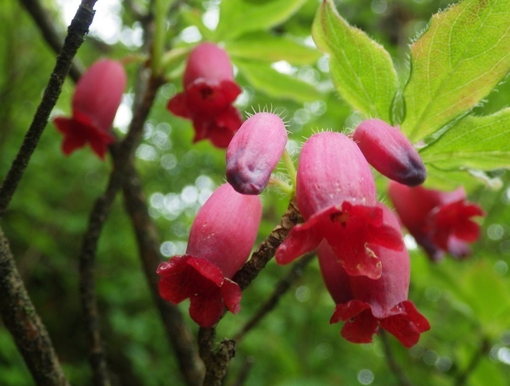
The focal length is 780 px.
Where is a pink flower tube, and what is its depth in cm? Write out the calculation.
Position in the image: (338, 206)
Opposite edges: (318, 133), (357, 274)
Span in pixels = sqrt((357 - 318)^2 + (274 - 133)^2) = 146 px
True span ≈ 1.5 cm
Distance = focal length * true span / span in pixels = 780 * 1.5 / 146 = 8.0 cm
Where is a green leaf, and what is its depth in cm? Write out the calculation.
Position in the image: (271, 49)
Opposite edges: (225, 44), (320, 55)
Span in pixels = sqrt((320 - 225)^2 + (55 - 44)^2) = 96 px
True span ≈ 1.6 cm
Distance = focal length * true span / span in pixels = 780 * 1.6 / 96 = 13.0 cm
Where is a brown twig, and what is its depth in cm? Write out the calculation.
Position in the image: (268, 246)
Opposite edges: (239, 285), (297, 207)
Span in pixels = sqrt((297 - 239)^2 + (285 - 207)^2) = 97 px
True span ≈ 1.0 cm
Distance = focal length * true span / span in pixels = 780 * 1.0 / 97 = 8.0 cm
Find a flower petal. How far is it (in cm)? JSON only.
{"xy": [187, 277], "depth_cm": 8.7}
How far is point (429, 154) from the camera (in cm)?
9.7
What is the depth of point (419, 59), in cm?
9.2
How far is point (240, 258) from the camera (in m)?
0.086
